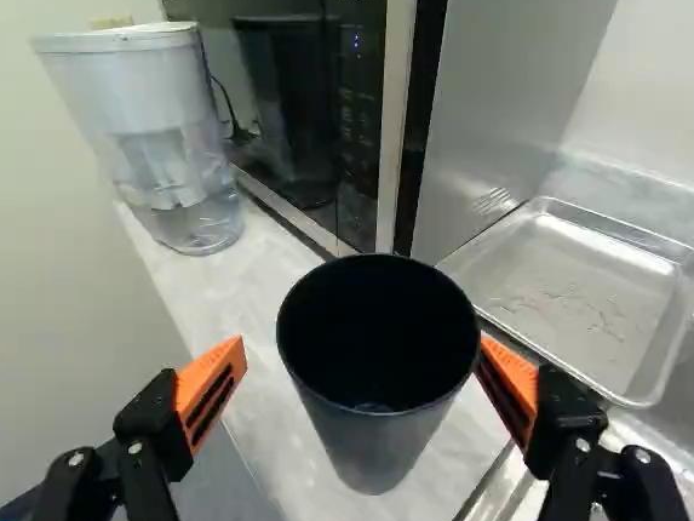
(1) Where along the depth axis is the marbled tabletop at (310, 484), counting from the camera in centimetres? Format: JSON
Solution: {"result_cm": 21.4}
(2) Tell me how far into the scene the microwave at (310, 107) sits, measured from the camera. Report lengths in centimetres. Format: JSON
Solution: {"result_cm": 28.4}
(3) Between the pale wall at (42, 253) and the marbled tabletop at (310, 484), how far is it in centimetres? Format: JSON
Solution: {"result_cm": 75.4}
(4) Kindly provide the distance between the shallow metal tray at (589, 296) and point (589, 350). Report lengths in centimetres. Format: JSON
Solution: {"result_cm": 9.3}
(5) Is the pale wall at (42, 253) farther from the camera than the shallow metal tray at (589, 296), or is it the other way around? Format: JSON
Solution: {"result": "pale wall"}
